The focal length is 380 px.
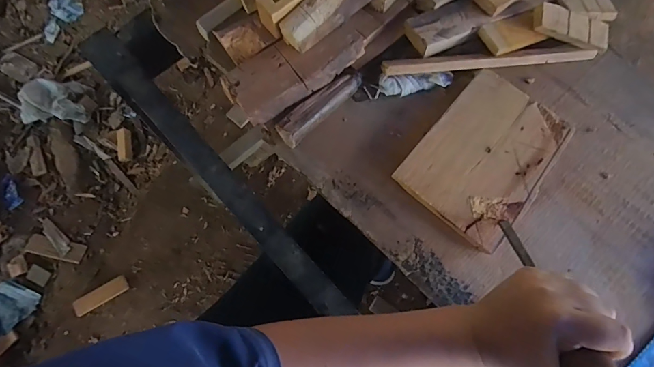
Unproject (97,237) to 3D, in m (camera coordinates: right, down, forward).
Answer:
(-0.679, 0.161, 1.130)

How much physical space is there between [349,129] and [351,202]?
0.305ft

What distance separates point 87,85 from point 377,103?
122.9 cm

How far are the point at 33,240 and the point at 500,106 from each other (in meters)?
1.285

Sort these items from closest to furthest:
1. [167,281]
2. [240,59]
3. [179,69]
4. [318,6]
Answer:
[318,6] < [240,59] < [167,281] < [179,69]

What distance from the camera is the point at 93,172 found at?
4.007ft

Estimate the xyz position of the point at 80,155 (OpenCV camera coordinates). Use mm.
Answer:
(-798, -90, 1236)

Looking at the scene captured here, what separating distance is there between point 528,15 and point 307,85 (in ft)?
1.000

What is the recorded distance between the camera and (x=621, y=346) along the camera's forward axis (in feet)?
0.828

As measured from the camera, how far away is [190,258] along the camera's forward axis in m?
1.102

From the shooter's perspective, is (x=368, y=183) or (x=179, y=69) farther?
(x=179, y=69)

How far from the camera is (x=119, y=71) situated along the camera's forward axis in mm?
499

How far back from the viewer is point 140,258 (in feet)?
3.574

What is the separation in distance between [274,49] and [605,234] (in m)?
0.437

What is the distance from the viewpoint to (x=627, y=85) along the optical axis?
492 mm

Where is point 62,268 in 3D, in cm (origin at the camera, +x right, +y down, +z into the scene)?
(-77.2, 24.8, 111.2)

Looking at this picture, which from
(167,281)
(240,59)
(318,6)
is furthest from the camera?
(167,281)

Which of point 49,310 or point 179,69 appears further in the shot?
point 179,69

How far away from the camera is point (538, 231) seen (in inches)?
17.18

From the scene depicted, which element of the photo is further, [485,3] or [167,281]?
[167,281]

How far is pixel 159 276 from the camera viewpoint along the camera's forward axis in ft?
3.536

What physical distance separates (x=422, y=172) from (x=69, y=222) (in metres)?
1.156

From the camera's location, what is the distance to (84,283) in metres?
1.073
